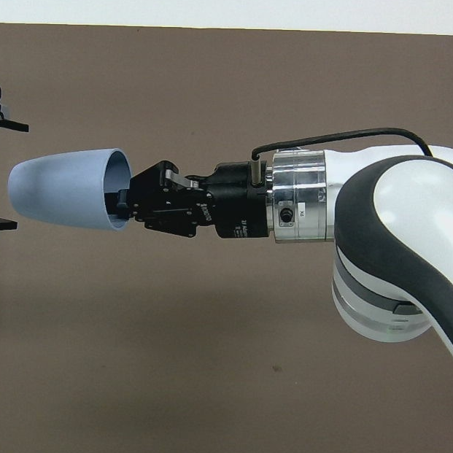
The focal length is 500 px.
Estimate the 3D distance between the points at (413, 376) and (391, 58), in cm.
55.8
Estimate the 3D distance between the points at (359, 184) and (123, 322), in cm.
57.3
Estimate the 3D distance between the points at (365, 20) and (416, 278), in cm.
74.5
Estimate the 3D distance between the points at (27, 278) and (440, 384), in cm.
72.3
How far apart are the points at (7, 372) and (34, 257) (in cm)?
19.8
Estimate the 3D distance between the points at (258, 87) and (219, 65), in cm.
8.0
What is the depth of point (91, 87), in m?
0.881
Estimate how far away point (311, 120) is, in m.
0.878
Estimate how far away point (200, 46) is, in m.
0.883
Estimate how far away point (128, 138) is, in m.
0.876
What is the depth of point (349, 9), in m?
0.893
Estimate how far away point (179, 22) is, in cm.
88.6
